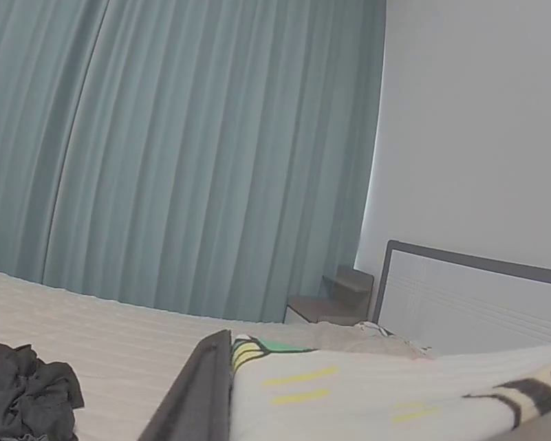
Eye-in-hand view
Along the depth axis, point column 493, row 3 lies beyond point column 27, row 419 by 0.7 m.
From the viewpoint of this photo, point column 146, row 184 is 1.7 m away.
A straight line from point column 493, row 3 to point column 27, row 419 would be 2.0 m long.
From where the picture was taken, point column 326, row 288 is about 2.1 m away.
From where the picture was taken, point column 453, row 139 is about 1.5 m away.
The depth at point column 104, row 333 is 1.1 m.
